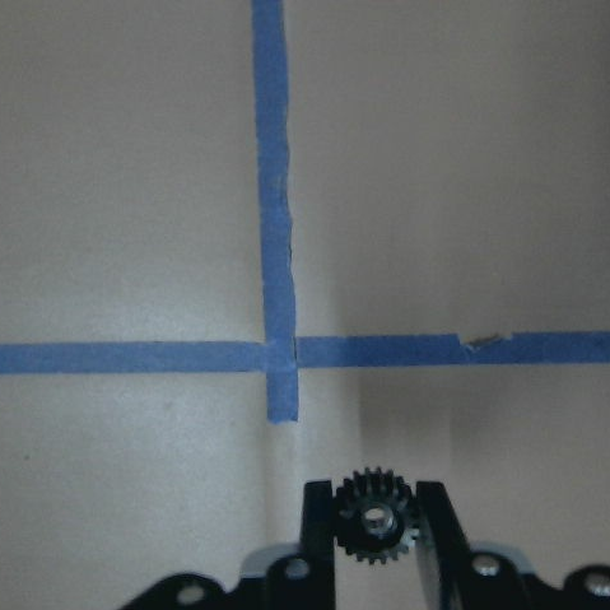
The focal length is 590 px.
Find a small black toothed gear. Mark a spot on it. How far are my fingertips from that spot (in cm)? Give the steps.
Where the fingertips would meet: pixel (373, 518), depth ≈ 16.0 cm
Small black toothed gear: pixel (376, 508), depth ≈ 15.0 cm
Forward = object depth - fingertip depth = 15.0 - 16.0 = -1.0 cm
Right of the fingertips ≈ 0.0 cm
Down from the fingertips ≈ -0.6 cm
Straight-line distance = √(forward² + right² + down²) = √((-1.0)² + 0.0² + (-0.6)²) = 1.2 cm
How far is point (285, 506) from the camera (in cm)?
19.3
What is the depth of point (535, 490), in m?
0.189
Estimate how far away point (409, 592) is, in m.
0.196
